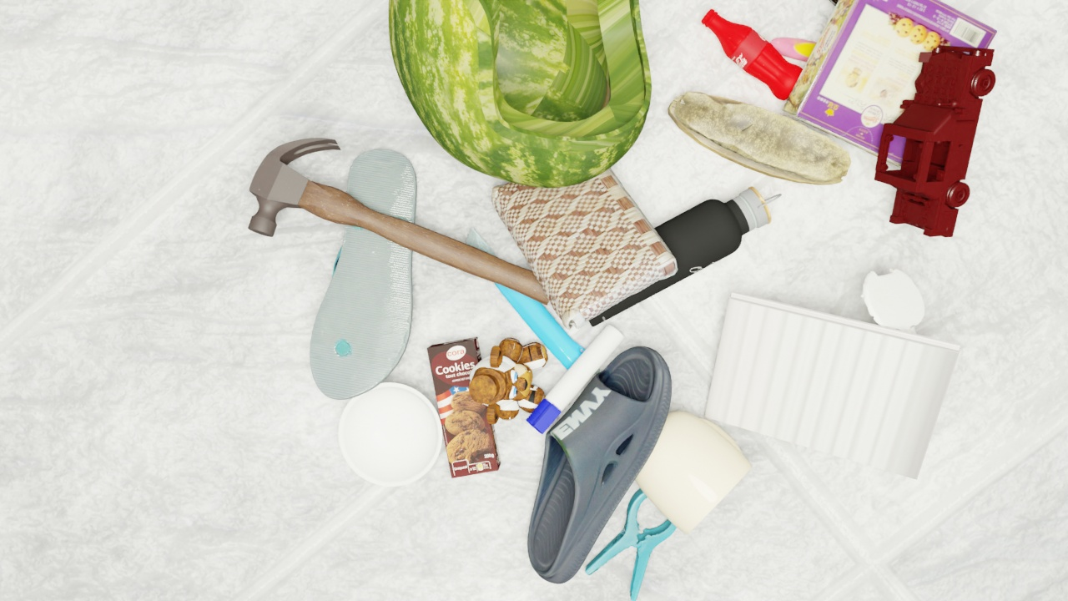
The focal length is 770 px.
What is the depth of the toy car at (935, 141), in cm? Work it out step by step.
Edges: (967, 47), (924, 234)
Real size across the line of sight ~ 17.9 cm
Size in the image = sqrt((967 - 924)**2 + (234 - 47)**2) = 192 px
Depth = focal length * real size / size in the image = 770 * 17.9 / 192 = 71.8 cm
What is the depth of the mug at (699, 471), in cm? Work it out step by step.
Edges: (723, 429), (653, 503)
Real size across the line of sight ~ 10.4 cm
Size in the image = sqrt((723 - 653)**2 + (503 - 429)**2) = 102 px
Depth = focal length * real size / size in the image = 770 * 10.4 / 102 = 78.5 cm
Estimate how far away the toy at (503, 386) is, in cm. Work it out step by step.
Edges: (507, 338), (507, 420)
Real size across the line of sight ~ 8.4 cm
Size in the image = 420 - 338 = 82 px
Depth = focal length * real size / size in the image = 770 * 8.4 / 82 = 78.9 cm
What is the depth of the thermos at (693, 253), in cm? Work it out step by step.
Edges: (589, 322), (778, 196)
Real size across the line of sight ~ 23.3 cm
Size in the image = sqrt((778 - 589)**2 + (322 - 196)**2) = 227 px
Depth = focal length * real size / size in the image = 770 * 23.3 / 227 = 79.0 cm
